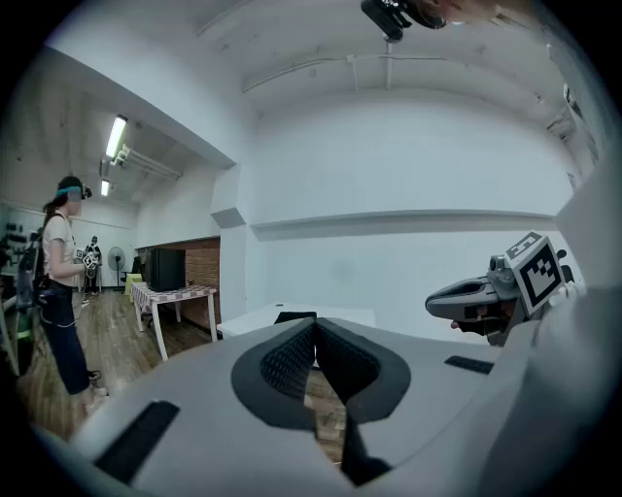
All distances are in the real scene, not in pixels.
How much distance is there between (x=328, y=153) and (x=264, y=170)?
681mm

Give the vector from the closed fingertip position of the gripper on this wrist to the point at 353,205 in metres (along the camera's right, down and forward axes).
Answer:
(0.316, -0.387, 0.988)

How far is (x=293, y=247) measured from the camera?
1.401m

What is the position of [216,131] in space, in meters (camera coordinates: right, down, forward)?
(-0.903, -1.103, 1.019)

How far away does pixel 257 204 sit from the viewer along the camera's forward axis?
1.395 metres

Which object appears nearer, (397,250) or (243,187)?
(397,250)

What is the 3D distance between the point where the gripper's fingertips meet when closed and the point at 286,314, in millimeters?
883

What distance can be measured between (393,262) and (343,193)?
0.696m

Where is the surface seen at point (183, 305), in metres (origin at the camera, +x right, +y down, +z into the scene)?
(-2.246, 1.009, 1.976)

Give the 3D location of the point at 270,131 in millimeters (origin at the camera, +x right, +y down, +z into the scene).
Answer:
(-499, -1416, 1469)

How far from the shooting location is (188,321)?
1905mm

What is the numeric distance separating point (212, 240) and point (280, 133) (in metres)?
1.644

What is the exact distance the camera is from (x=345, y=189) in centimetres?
112.8

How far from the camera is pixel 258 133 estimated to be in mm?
1538

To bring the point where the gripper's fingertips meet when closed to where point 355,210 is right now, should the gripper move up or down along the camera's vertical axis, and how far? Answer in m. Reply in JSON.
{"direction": "up", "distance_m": 0.346}

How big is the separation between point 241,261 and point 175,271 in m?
0.910

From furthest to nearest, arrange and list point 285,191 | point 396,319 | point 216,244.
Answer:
point 216,244 → point 285,191 → point 396,319

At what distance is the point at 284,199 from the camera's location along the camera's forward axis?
1.297 m

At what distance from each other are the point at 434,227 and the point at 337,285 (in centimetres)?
98.1

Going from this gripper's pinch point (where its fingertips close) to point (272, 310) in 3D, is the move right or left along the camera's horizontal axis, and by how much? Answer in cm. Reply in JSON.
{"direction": "left", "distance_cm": 29.1}

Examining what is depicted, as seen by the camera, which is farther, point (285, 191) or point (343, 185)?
point (285, 191)

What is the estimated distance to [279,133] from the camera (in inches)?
55.88

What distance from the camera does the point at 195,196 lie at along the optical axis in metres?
1.911

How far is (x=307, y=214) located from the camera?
1.211 metres

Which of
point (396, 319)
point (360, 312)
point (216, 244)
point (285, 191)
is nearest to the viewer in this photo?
point (360, 312)

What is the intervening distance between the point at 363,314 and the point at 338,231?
2.326 feet
